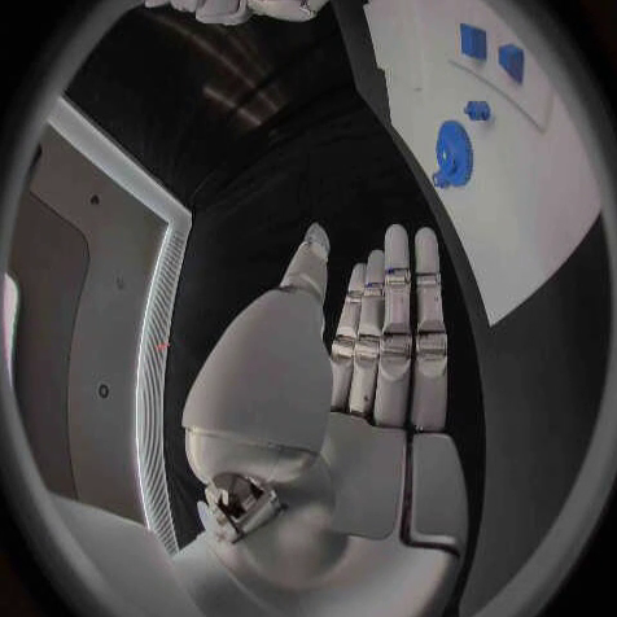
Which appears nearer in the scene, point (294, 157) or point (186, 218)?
point (294, 157)

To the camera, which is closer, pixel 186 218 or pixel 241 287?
pixel 241 287

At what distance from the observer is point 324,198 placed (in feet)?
2.928

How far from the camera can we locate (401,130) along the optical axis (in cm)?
25.8

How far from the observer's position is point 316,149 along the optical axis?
1.019 metres

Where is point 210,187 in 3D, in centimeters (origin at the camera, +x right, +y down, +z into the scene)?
(-105.0, -103.7, 154.8)

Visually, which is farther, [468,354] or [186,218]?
[186,218]

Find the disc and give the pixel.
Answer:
[454,153]

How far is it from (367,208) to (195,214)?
1935 millimetres

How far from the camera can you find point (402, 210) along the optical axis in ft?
2.276

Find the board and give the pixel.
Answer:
(543, 192)

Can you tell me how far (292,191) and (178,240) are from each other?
1432 mm

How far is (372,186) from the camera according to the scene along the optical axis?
78.3cm

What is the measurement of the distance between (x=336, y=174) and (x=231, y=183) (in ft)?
3.620

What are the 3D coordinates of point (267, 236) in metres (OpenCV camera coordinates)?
(-0.250, -0.351, 1.024)

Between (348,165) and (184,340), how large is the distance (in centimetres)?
156.2

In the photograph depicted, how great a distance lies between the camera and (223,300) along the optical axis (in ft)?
3.576

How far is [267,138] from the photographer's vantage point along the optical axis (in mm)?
1224

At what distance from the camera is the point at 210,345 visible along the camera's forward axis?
41.45 inches
